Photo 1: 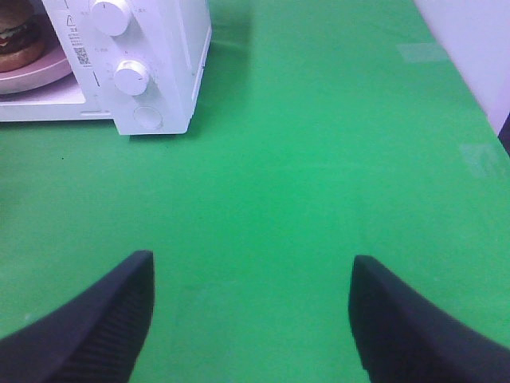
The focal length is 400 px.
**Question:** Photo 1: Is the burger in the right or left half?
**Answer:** left

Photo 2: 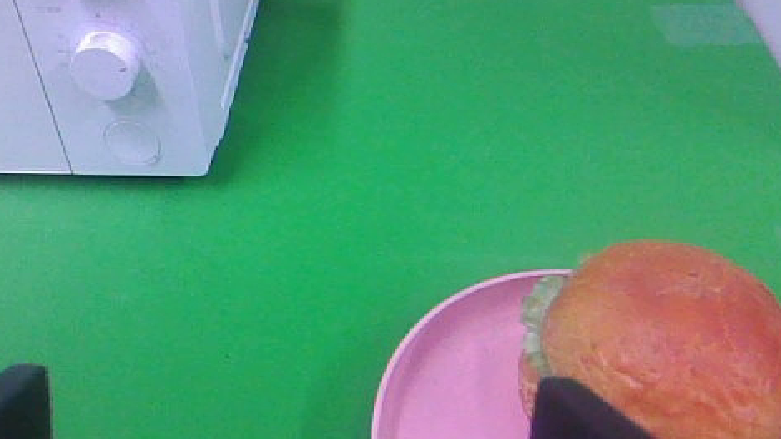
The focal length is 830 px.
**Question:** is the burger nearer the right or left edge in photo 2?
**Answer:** right

